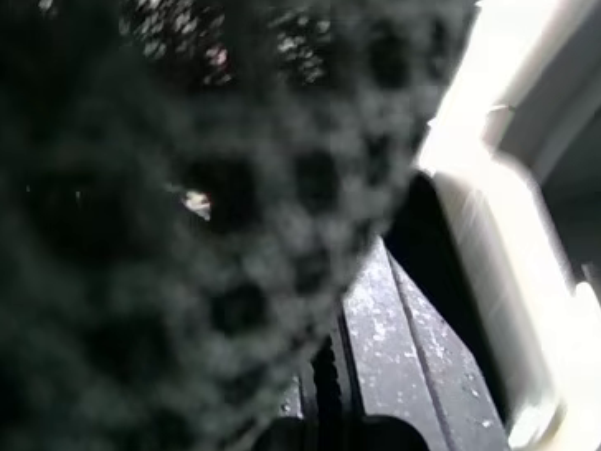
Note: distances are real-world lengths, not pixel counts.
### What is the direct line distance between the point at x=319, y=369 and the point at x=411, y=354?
1.0 centimetres.

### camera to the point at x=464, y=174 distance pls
9.3 centimetres.

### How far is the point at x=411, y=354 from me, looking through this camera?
7.2 centimetres.

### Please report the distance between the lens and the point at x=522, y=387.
8.6 centimetres.

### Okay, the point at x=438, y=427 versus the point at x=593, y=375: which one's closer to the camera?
The point at x=438, y=427.

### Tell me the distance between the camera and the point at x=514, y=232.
9.1 centimetres.

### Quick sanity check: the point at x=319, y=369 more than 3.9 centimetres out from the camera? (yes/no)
Yes.

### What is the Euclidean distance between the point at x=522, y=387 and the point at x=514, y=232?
2.0 centimetres.

